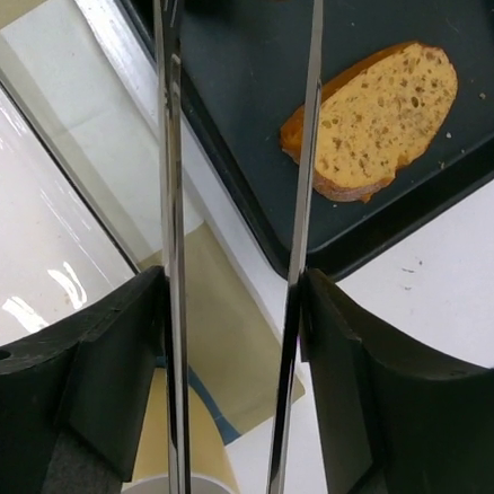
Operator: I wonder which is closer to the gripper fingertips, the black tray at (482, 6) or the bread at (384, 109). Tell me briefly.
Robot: The bread, it's closer.
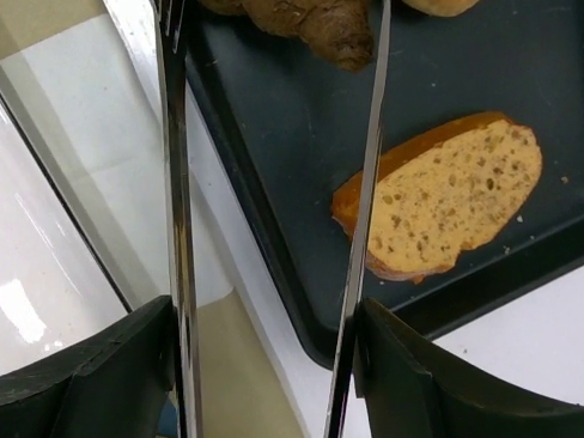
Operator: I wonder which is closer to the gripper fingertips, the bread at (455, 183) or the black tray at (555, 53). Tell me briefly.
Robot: The bread, it's closer.
